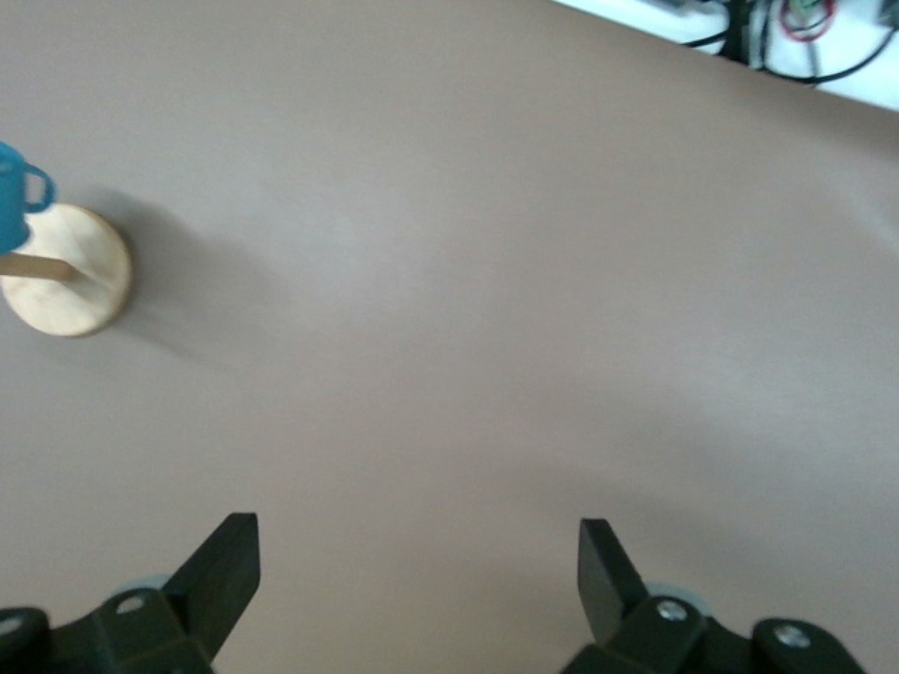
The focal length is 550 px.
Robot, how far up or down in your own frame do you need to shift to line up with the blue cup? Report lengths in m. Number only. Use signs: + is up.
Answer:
0.152
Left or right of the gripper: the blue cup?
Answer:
left
